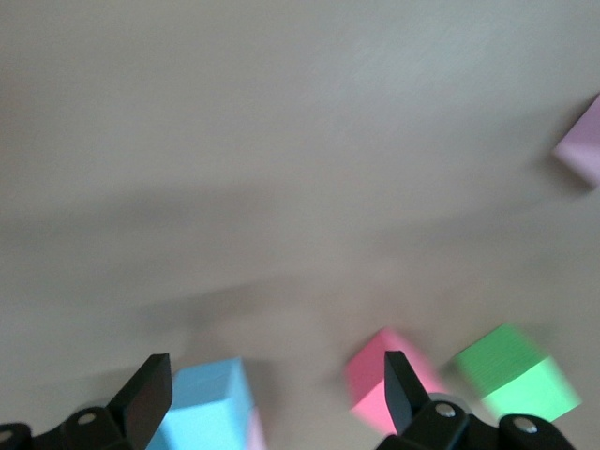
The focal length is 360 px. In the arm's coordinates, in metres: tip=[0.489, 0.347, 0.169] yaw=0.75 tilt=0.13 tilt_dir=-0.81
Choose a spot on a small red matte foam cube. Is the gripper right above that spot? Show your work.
Small red matte foam cube: pixel (366, 367)
Where the gripper would land: (288, 247)
Error right in the picture ≈ 0.070 m
Error up in the picture ≈ -0.109 m
Picture right, in the arm's axes = (cos(yaw), sin(yaw)) = (cos(0.75), sin(0.75)) = (0.732, 0.682)
Picture up, in the arm's axes = (-sin(yaw), cos(yaw)) = (-0.682, 0.732)
Move = error right × picture right + error up × picture up = 0.070 × (0.732, 0.682) + (-0.109) × (-0.682, 0.732) = (0.126, -0.032) m
Goal = tip + move = (0.489, 0.347) + (0.126, -0.032) = (0.615, 0.315) m
Length of the move = √(0.126² + (-0.032)²) = 0.130 m
Lined up (within 0.02 m)? 0.130 ≥ 0.02, so no
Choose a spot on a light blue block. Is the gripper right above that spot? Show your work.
Light blue block: pixel (207, 417)
Where the gripper would land: (288, 247)
Error right in the picture ≈ -0.068 m
Error up in the picture ≈ -0.129 m
Picture right, in the arm's axes = (cos(yaw), sin(yaw)) = (cos(0.75), sin(0.75)) = (0.732, 0.682)
Picture up, in the arm's axes = (-sin(yaw), cos(yaw)) = (-0.682, 0.732)
Move = error right × picture right + error up × picture up = -0.068 × (0.732, 0.682) + (-0.129) × (-0.682, 0.732) = (0.038, -0.141) m
Goal = tip + move = (0.489, 0.347) + (0.038, -0.141) = (0.527, 0.206) m
Length of the move = √(0.038² + (-0.141)²) = 0.146 m
Lined up (within 0.02 m)? 0.146 ≥ 0.02, so no
